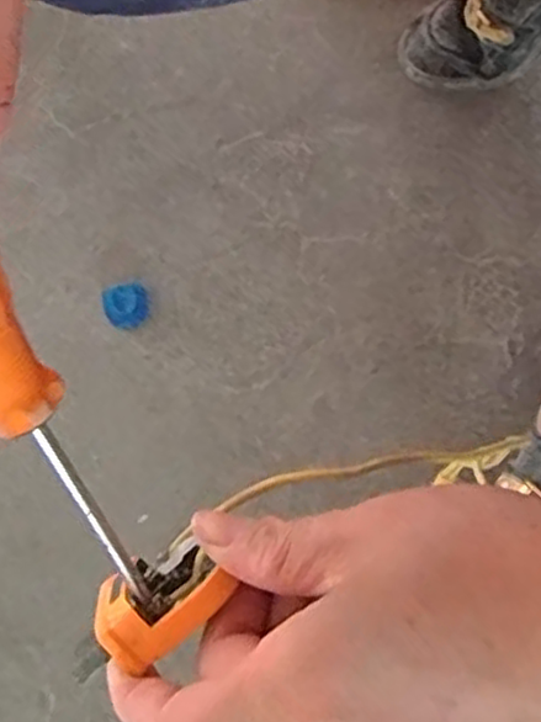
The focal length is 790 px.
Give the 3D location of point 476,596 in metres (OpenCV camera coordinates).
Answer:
(0.046, 0.052, 0.191)

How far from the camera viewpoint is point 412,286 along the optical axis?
60.4cm

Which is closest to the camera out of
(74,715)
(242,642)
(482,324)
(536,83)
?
(242,642)

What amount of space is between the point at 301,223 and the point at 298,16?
0.220 m

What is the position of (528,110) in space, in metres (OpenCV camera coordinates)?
(0.217, -0.212, 0.655)

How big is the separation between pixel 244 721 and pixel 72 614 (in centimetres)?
36.8

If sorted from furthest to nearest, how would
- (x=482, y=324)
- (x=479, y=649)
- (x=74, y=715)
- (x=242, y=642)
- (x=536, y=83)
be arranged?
(x=536, y=83) > (x=482, y=324) > (x=74, y=715) > (x=242, y=642) > (x=479, y=649)

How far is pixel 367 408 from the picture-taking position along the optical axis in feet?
1.903

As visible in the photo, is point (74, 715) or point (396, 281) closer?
point (74, 715)

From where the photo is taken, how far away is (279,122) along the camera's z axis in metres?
0.653

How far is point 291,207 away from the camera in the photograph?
613 mm

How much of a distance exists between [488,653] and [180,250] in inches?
17.95

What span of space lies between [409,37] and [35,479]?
0.467 m

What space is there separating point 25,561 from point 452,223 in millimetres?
398

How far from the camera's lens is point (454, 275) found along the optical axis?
60.6cm

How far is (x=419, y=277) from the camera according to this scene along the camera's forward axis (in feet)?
1.986

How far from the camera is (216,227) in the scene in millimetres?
614

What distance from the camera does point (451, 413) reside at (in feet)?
1.882

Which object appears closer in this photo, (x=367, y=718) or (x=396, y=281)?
(x=367, y=718)

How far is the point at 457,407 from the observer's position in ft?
1.884

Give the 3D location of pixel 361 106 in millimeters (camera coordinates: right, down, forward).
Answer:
(78, -218, 653)

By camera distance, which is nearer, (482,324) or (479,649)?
(479,649)

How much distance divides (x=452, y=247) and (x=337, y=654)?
1.518 feet
